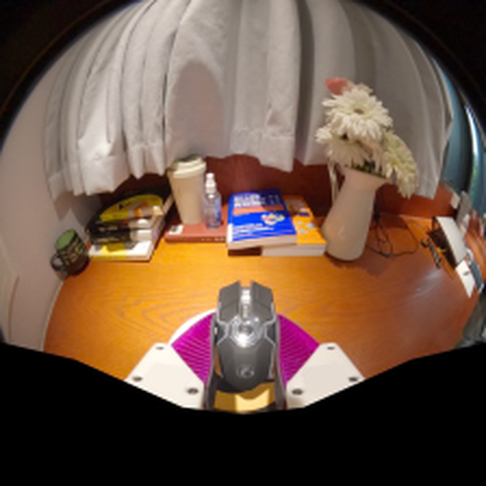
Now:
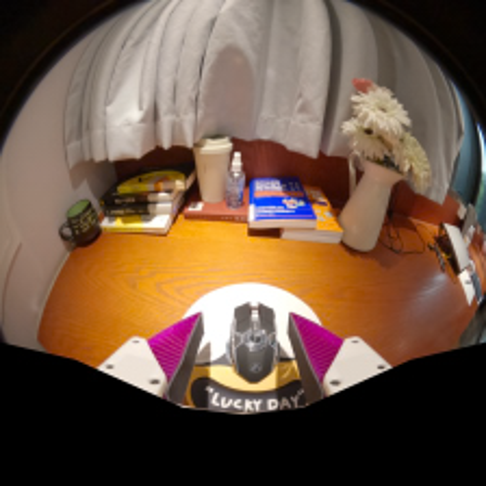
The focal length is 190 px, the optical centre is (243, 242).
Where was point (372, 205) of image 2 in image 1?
[354, 212]
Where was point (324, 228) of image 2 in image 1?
[306, 242]
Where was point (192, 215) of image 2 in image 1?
[172, 239]
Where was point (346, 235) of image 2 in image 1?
[330, 246]
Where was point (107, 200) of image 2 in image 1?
[92, 229]
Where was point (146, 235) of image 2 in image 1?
[130, 262]
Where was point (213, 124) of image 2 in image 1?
[184, 146]
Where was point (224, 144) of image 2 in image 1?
[196, 165]
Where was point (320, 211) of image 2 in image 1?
[301, 223]
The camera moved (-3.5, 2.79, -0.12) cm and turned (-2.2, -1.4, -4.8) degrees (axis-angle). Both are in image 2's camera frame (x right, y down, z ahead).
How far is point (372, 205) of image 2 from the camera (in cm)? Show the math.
Match in image 1: (354, 212)
Lens distortion: too large to triangulate
Depth ~ 34.9 cm
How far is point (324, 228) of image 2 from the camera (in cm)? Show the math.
Match in image 1: (306, 242)
Lens distortion: too large to triangulate
Depth ~ 40.7 cm
